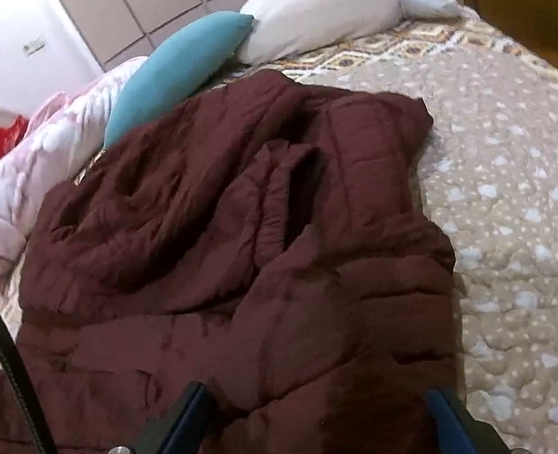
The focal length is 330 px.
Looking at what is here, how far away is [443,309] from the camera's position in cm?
14.2

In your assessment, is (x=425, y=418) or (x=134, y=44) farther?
(x=134, y=44)

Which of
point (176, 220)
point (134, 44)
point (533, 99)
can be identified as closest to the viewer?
point (176, 220)

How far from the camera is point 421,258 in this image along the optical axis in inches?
6.49

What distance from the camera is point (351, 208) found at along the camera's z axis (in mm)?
189

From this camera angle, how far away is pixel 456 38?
19.07 inches

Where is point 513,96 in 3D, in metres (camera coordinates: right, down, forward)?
(0.249, -0.162, 0.287)

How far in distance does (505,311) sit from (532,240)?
59mm

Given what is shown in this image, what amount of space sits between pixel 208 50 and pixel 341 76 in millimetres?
349

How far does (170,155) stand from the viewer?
31.3 centimetres

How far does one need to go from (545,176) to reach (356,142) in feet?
0.50

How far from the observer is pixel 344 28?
603mm

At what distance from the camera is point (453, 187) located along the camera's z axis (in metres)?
0.22

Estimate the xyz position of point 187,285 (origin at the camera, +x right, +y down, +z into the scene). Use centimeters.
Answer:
(-5.8, 3.5, 20.4)

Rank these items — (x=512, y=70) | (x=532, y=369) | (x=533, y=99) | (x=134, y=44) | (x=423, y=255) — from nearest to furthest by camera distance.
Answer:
(x=532, y=369), (x=423, y=255), (x=533, y=99), (x=512, y=70), (x=134, y=44)

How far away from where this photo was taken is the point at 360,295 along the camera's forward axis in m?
0.16

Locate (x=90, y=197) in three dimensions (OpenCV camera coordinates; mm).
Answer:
(-193, -39, 304)

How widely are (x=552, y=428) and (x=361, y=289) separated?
12.3 centimetres

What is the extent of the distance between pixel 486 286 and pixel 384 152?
0.344 ft

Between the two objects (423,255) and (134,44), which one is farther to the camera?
(134,44)

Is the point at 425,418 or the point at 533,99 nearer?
the point at 425,418

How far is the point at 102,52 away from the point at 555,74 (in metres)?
2.41

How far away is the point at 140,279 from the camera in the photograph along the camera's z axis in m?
0.22
